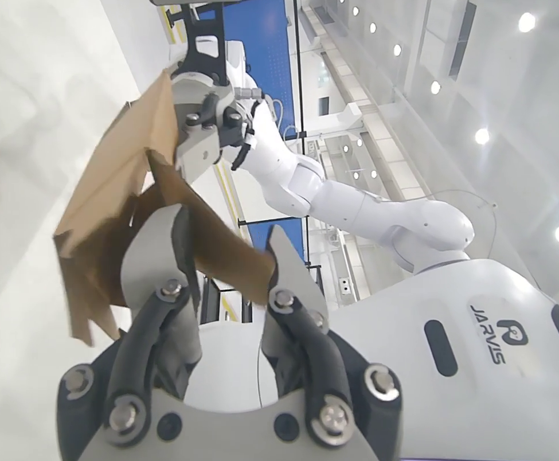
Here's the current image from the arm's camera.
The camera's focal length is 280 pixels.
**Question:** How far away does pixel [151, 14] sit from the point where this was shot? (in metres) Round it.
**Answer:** It's 2.0 m away.

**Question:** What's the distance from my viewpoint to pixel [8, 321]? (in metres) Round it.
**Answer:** Maybe 0.2 m.

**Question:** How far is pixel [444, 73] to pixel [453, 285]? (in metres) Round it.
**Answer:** Somewhere around 5.1 m.

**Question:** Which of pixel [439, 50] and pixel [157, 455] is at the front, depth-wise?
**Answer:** The closer one is pixel [157, 455].

